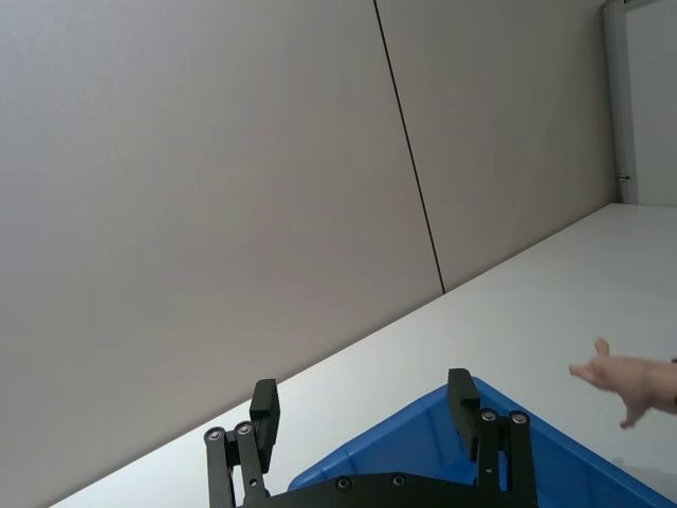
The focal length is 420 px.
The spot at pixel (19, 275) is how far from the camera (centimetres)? 41
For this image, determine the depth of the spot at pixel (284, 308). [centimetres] 54
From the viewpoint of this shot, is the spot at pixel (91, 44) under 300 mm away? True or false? False.
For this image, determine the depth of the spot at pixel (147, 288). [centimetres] 46
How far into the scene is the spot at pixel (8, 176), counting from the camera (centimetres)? 39
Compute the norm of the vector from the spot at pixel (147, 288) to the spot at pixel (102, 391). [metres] 0.12
